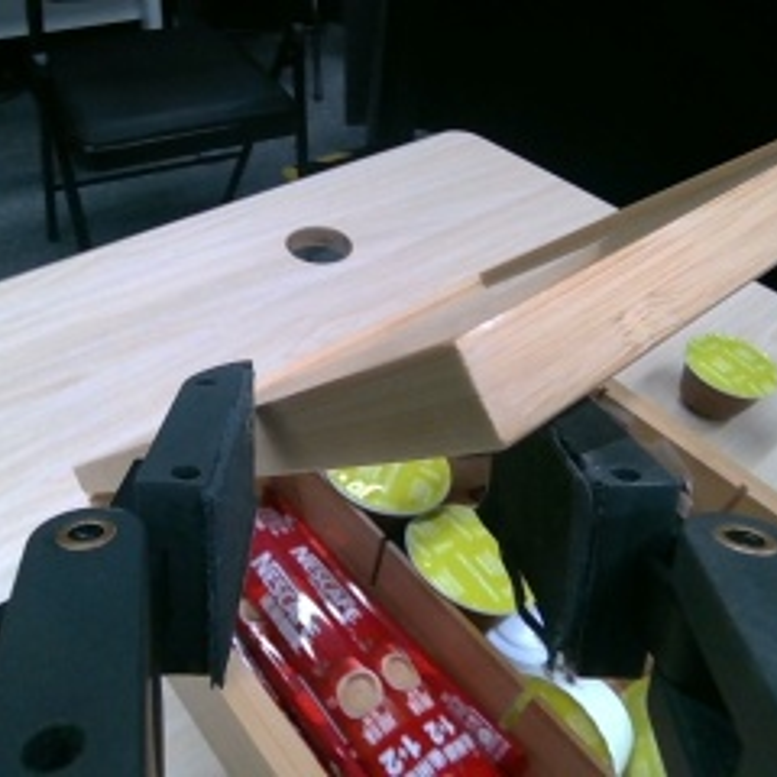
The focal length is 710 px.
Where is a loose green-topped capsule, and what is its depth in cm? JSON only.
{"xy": [736, 370], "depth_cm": 39.8}
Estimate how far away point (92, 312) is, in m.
0.45
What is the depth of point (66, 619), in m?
0.06
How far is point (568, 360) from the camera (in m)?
0.08
